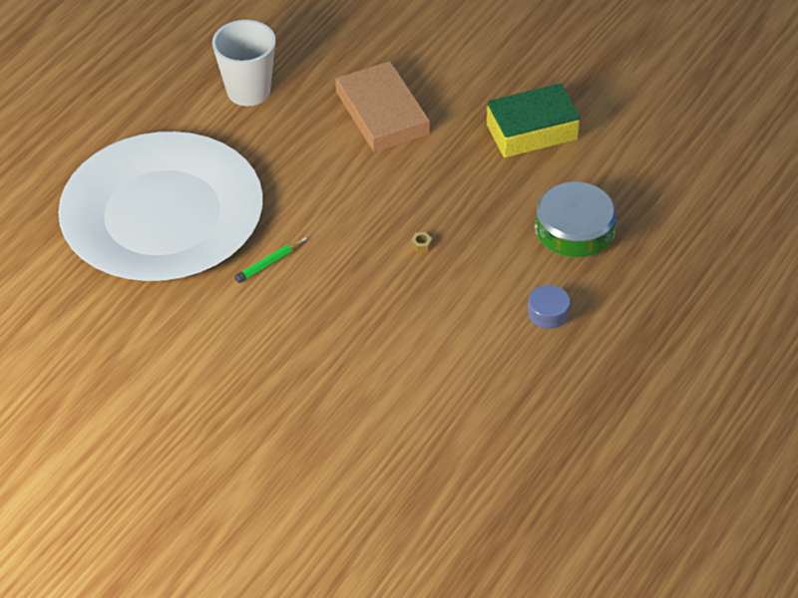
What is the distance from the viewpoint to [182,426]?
5.919 ft

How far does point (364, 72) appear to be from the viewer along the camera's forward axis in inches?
82.44

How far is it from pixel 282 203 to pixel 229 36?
0.220 m

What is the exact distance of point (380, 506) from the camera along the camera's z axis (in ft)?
5.712

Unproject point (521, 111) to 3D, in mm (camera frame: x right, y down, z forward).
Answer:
(135, -208, 2030)

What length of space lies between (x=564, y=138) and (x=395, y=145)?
0.187 m

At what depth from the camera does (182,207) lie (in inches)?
78.22

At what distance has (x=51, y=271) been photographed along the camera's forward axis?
1.935 meters

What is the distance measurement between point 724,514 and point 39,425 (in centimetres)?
66.9

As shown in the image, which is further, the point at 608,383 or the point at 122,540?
the point at 608,383

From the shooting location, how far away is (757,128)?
6.765ft

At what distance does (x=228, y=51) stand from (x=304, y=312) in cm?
36.5

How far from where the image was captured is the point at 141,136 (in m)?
2.039

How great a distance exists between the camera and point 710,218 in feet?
6.477

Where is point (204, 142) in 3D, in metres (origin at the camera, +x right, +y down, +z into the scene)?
(-0.215, -0.174, 2.034)

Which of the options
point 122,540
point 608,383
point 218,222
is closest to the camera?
point 122,540
